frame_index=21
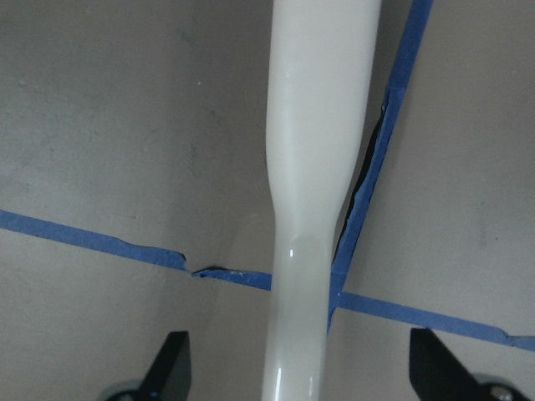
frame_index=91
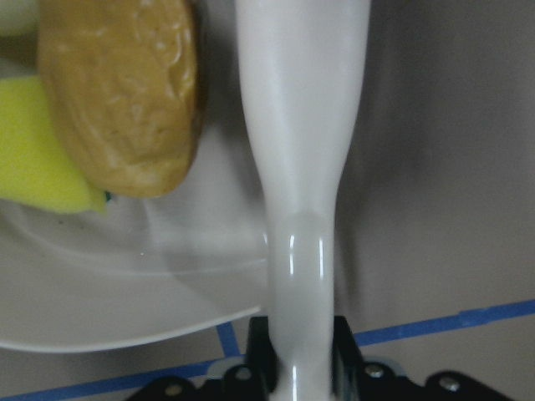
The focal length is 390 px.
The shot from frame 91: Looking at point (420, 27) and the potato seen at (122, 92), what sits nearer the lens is the potato seen at (122, 92).
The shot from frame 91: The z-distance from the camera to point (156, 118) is 130 mm.
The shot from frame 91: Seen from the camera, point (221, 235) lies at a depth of 200 mm.
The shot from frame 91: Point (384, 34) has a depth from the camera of 187 mm.
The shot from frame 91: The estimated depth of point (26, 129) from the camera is 140 mm.
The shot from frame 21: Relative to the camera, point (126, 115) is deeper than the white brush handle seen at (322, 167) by 47 mm.
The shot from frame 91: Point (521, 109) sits 195 mm from the camera.
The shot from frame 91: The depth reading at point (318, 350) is 130 mm.
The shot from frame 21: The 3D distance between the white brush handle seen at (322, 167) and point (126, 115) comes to 109 mm.
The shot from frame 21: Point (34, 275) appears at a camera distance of 213 mm.
